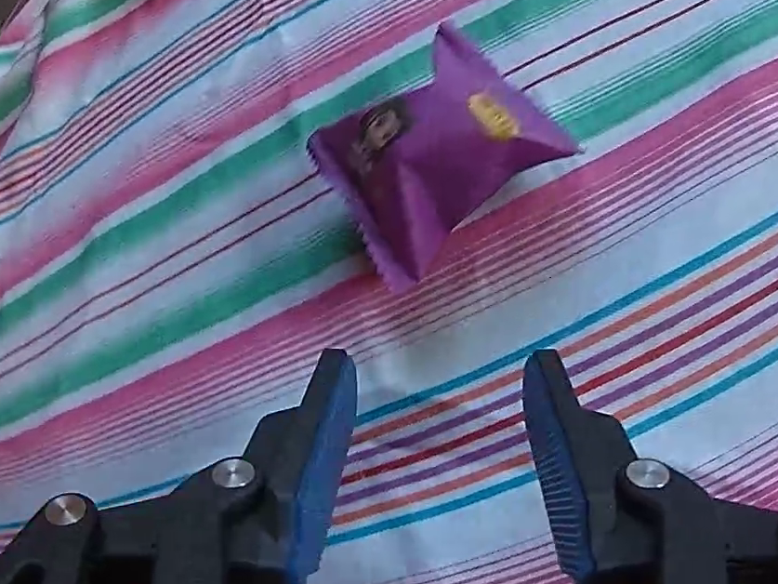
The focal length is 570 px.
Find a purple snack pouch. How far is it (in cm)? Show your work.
Pixel: (416, 160)
Endpoints: (353, 213), (512, 86)
Size in pixels = √((512 − 353)² + (213 − 86)²) = 203 px
Actual size ≈ 5.2 cm
Distance from the camera = focal length × actual size ÷ size in pixels = 570 × 5.2 ÷ 203 = 14.6 cm
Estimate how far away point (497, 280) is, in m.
0.15
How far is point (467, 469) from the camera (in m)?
0.14
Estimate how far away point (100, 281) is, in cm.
19.9
